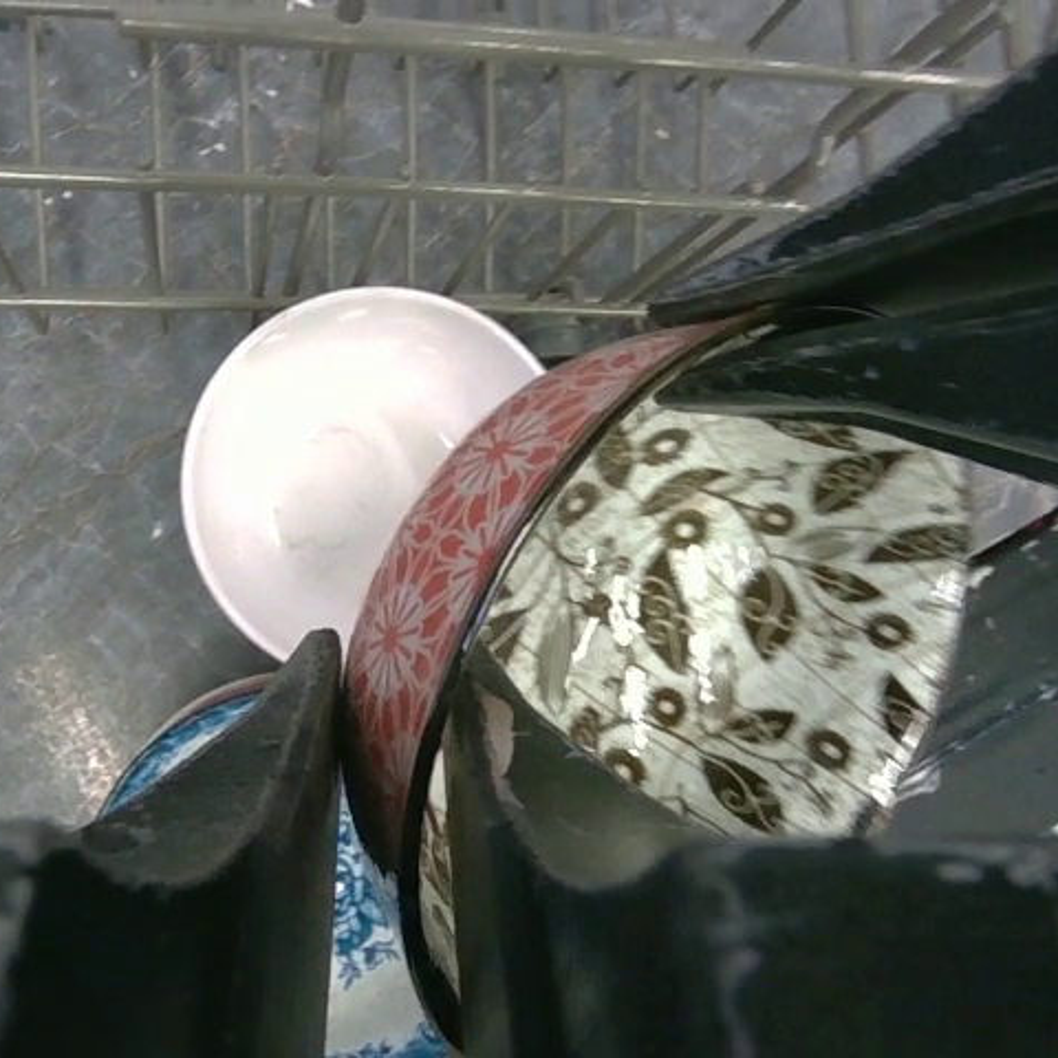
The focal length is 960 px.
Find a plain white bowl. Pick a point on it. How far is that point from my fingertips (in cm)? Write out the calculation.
Where the fingertips would meet: at (392, 652), depth ~ 14.9 cm
Plain white bowl: at (366, 375), depth ~ 27.9 cm
Ahead = object depth - fingertip depth = 27.9 - 14.9 = 13.0 cm
Right of the fingertips ~ -0.9 cm
Down from the fingertips ~ -6.4 cm
Straight-line distance = sqrt(ahead**2 + right**2 + down**2) = sqrt(13.0**2 + (-0.9)**2 + (-6.4)**2) = 14.5 cm
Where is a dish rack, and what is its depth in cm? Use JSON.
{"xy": [100, 181], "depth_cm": 20.3}
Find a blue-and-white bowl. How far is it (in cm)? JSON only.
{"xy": [373, 1015], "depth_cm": 28.5}
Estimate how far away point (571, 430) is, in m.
0.110
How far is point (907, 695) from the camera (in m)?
0.172
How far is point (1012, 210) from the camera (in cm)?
8.7
